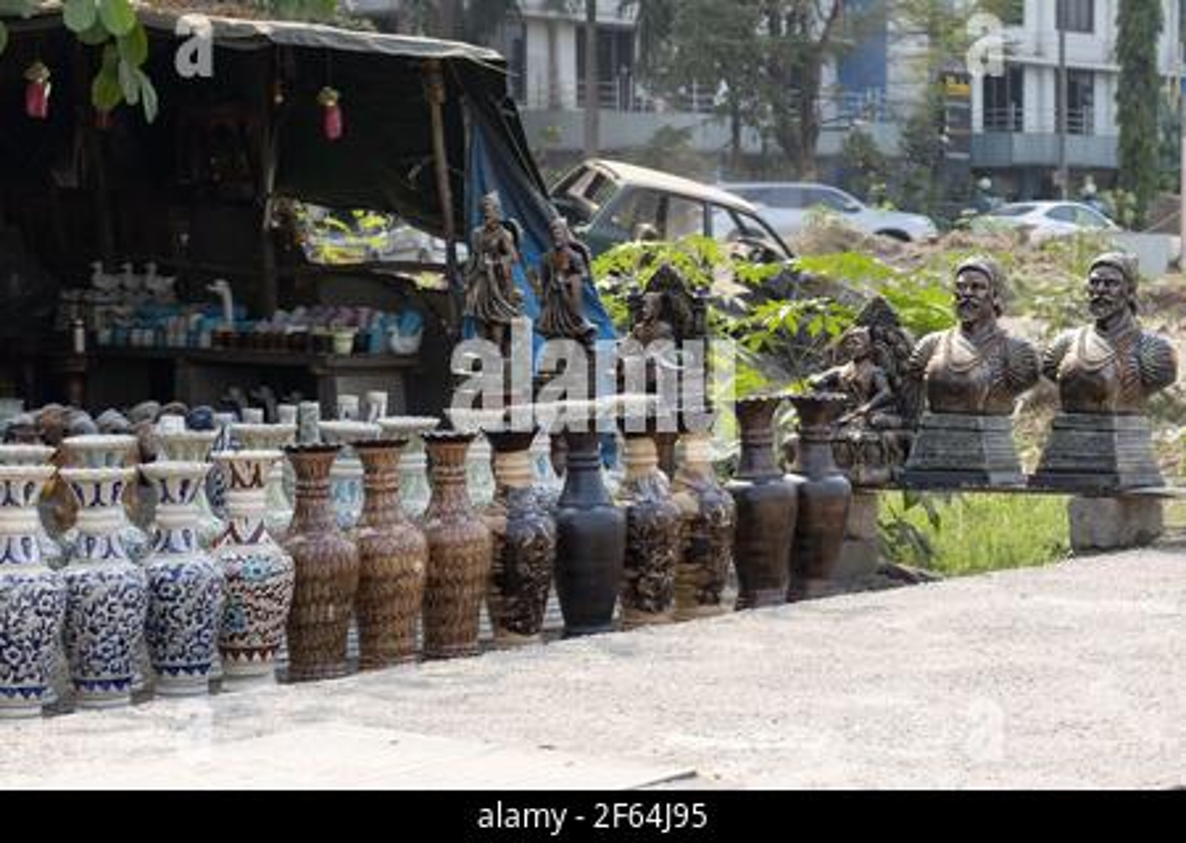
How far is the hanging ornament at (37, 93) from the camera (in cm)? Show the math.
Endpoints: (39, 60), (38, 119)
True size ≈ 30.6 cm
Apparent size = √((39 − 38)² + (119 − 60)²) = 59 px
Focal length ≈ 3240 px
Distance = focal length × true size / apparent size = 3240 × 30.6 / 59 = 1680.4 cm
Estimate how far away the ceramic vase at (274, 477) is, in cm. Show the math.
Endpoints: (280, 423), (280, 539)
True size ≈ 36.9 cm
Apparent size = 539 − 423 = 116 px
Distance = focal length × true size / apparent size = 3240 × 36.9 / 116 = 1030.7 cm
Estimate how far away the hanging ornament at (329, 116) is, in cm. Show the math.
Endpoints: (327, 86), (334, 140)
True size ≈ 29.0 cm
Apparent size = √((334 − 327)² + (140 − 86)²) = 54 px
Distance = focal length × true size / apparent size = 3240 × 29.0 / 54 = 1740.0 cm
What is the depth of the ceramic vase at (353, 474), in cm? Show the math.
Endpoints: (332, 419), (350, 529)
True size ≈ 35.9 cm
Apparent size = √((350 − 332)² + (529 − 419)²) = 111 px
Distance = focal length × true size / apparent size = 3240 × 35.9 / 111 = 1047.9 cm
